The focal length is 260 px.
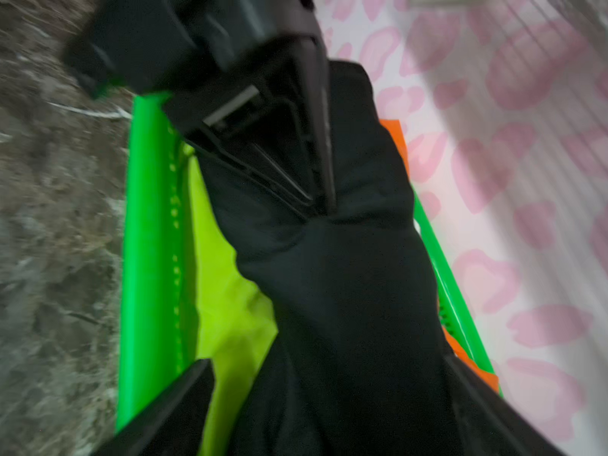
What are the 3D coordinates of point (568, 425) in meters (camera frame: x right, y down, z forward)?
(0.203, 0.141, 0.180)

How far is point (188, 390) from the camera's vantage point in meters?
0.09

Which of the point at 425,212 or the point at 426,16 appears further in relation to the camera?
the point at 426,16

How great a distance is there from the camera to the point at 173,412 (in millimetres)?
79

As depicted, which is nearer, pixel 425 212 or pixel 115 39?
pixel 115 39

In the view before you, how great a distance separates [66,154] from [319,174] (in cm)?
20.6

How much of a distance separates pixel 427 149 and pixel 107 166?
1.023ft

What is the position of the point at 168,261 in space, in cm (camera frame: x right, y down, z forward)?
(-6.0, 1.4, 12.0)

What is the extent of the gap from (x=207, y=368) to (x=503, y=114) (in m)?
0.30

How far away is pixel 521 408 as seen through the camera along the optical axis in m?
0.20

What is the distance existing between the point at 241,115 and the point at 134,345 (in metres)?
0.09

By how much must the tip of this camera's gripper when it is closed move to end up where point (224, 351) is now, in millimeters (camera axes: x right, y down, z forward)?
(-42, -1, 19)

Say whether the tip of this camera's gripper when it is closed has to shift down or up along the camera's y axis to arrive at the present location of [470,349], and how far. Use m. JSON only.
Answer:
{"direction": "down", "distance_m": 0.052}

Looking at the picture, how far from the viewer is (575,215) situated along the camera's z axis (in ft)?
0.61

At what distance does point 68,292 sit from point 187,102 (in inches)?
5.85

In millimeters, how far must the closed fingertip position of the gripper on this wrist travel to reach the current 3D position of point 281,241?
58

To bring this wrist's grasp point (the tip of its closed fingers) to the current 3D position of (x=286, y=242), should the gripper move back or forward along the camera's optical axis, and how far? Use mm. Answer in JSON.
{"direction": "forward", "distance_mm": 31}

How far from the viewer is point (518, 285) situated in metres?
0.21

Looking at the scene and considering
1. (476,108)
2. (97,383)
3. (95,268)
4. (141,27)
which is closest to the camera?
(141,27)

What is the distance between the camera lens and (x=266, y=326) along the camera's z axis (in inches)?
4.86

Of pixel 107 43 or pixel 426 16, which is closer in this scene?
pixel 107 43

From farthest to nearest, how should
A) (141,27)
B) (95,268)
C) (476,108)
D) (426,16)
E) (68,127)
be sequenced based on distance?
(426,16)
(476,108)
(68,127)
(95,268)
(141,27)

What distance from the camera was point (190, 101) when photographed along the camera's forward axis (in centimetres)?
10.4

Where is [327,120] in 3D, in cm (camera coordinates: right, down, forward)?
(1.0, -4.3, 10.9)

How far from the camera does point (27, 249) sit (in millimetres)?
171

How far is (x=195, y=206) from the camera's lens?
5.59 inches

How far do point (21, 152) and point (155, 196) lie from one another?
0.481 ft
